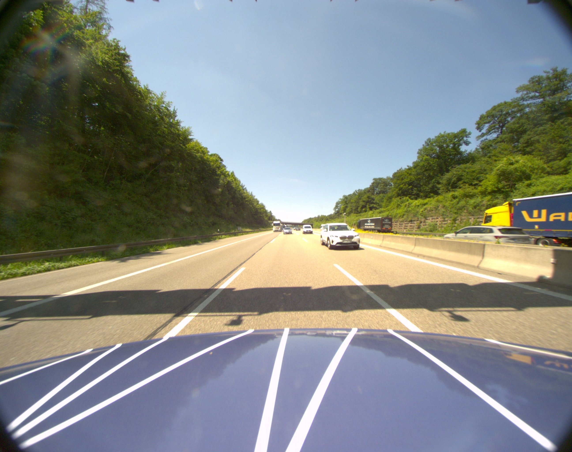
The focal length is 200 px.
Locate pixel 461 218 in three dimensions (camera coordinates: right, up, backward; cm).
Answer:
(2982, 160, -3439)

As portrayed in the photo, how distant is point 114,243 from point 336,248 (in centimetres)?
1567

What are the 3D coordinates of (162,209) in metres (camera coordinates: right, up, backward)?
(-16.98, 2.55, -27.47)

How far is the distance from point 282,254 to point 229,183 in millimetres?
55130

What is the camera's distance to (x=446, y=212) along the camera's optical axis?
1494 inches

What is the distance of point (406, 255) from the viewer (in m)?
10.2

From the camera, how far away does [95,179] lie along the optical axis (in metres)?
20.0

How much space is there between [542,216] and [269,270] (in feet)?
71.2

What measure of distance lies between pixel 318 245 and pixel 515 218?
56.8ft

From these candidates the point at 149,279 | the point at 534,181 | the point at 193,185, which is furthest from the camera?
the point at 193,185

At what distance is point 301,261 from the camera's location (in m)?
9.23

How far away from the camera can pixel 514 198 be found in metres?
26.7

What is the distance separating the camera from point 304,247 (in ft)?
50.3

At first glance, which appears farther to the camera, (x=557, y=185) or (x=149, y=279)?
(x=557, y=185)

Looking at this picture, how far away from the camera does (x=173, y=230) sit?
22.7 m

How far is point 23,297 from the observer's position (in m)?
5.18

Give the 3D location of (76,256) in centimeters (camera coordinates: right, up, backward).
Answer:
(-990, -133, -943)

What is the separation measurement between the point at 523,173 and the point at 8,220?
48.5 m

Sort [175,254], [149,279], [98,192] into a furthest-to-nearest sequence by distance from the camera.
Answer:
[98,192]
[175,254]
[149,279]

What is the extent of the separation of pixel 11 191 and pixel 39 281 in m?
11.4

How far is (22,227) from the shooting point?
10.8 metres

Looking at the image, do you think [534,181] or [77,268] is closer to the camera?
[77,268]

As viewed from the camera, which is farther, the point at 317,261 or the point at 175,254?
the point at 175,254
